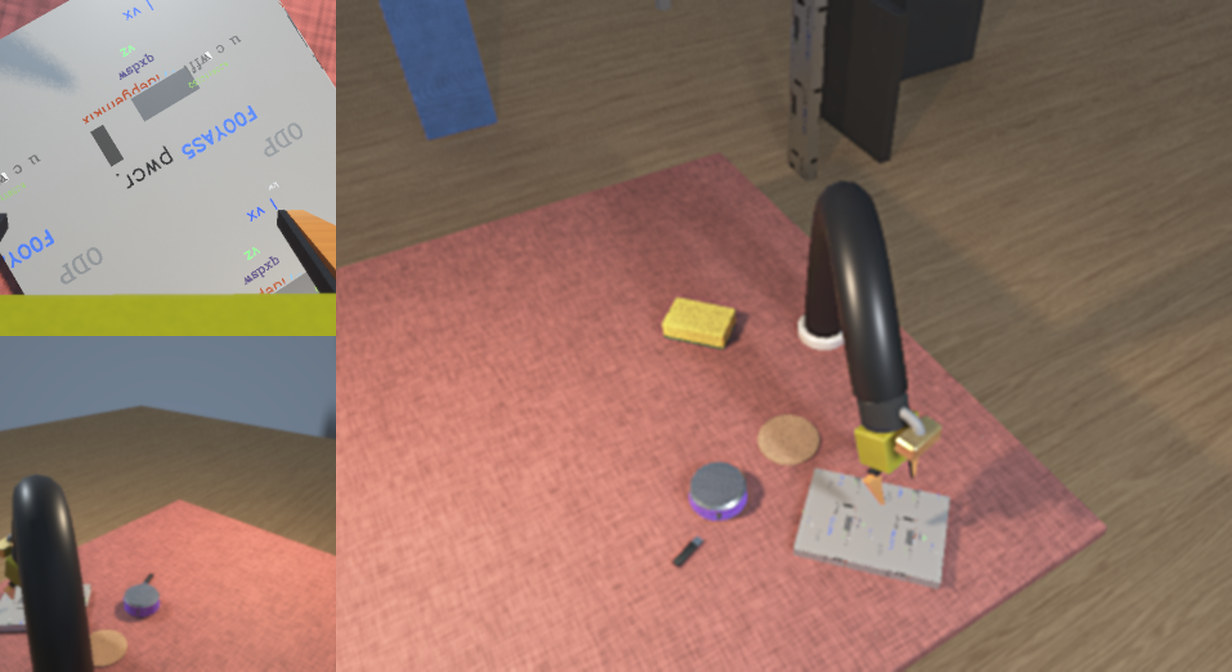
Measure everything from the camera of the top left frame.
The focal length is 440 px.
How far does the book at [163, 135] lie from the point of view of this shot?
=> About 16.1 centimetres
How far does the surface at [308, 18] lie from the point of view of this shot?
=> About 19.1 centimetres
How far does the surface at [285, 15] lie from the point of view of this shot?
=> About 16.9 centimetres
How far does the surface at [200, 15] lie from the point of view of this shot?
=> About 16.4 centimetres
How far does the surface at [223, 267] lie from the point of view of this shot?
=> About 16.2 centimetres
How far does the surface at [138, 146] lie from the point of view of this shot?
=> About 15.9 centimetres
